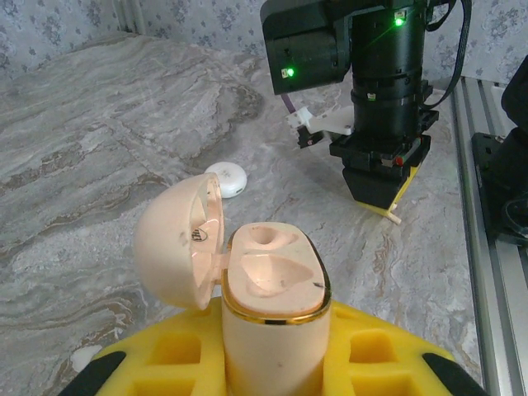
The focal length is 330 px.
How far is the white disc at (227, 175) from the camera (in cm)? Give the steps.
True size ~ 4.5 cm
Edge pixels: (218, 162), (240, 193)
Apparent size = sqrt((240 - 218)**2 + (193 - 162)**2) = 38 px
Depth = focal length * true size / apparent size = 330 * 4.5 / 38 = 39.1 cm
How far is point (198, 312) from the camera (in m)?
0.077
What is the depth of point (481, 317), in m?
0.281
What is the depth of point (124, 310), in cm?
27.0
